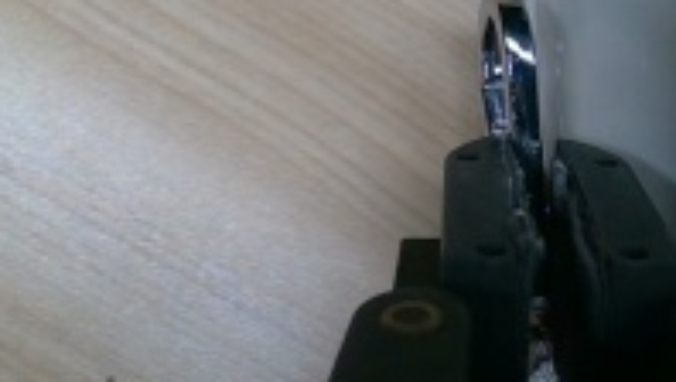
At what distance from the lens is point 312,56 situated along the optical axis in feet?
0.398

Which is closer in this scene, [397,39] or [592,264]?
[592,264]

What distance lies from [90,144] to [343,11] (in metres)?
0.045

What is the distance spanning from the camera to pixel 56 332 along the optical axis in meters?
0.130

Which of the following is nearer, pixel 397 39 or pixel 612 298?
pixel 612 298

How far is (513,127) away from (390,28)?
33 millimetres

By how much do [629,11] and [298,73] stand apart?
0.180ft

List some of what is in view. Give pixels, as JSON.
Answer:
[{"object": "metal ring", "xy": [520, 93]}]

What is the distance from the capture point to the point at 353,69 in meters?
0.121

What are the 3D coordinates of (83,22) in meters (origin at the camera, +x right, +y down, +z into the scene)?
(-0.039, -0.027, 0.125)

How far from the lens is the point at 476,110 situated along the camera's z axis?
0.115m

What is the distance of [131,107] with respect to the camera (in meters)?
0.125

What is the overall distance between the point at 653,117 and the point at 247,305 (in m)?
0.072

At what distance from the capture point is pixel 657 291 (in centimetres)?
7.2

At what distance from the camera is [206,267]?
0.126 metres

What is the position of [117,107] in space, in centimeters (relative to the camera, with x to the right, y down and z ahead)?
(-3.4, -1.3, 12.6)

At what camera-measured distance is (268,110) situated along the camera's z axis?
123mm

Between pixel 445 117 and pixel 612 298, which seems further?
pixel 445 117
